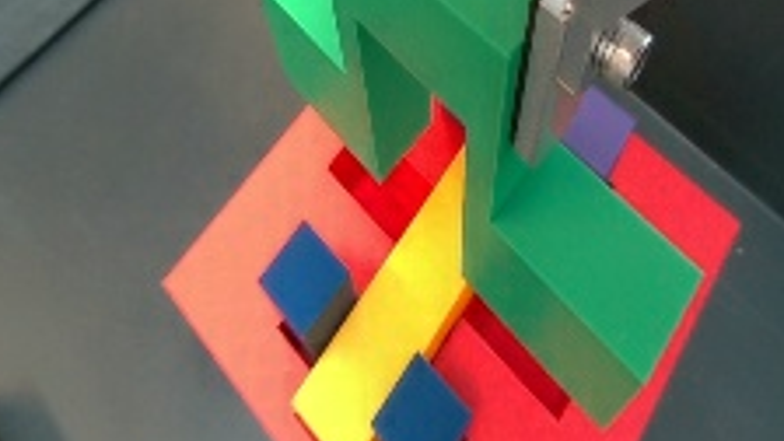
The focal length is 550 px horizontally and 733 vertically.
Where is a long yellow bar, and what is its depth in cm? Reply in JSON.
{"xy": [418, 292], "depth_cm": 26.6}
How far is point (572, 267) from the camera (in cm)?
15.2
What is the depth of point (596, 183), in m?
0.161
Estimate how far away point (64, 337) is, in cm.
34.6
